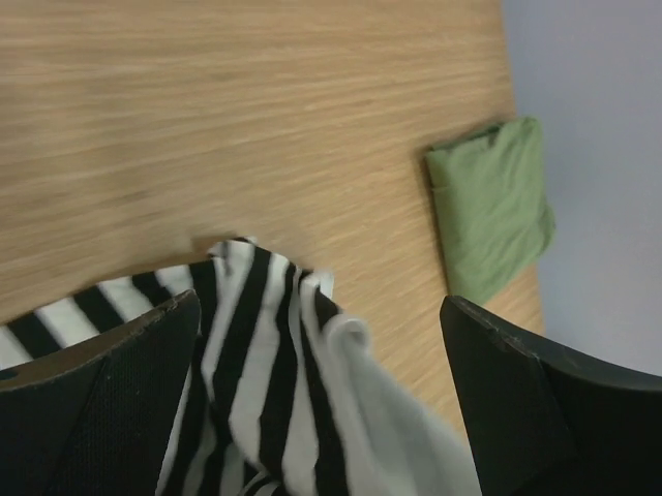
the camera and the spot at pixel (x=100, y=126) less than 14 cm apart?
no
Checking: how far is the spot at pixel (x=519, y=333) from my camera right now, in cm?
10.3 cm, roughly.
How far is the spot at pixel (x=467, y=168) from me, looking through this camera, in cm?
About 45.5 cm from the camera.
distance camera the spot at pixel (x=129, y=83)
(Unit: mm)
280 mm.
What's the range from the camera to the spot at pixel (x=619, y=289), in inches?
Somewhere near 23.9 in.
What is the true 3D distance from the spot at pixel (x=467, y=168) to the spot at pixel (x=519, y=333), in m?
Best guess: 0.385 m.
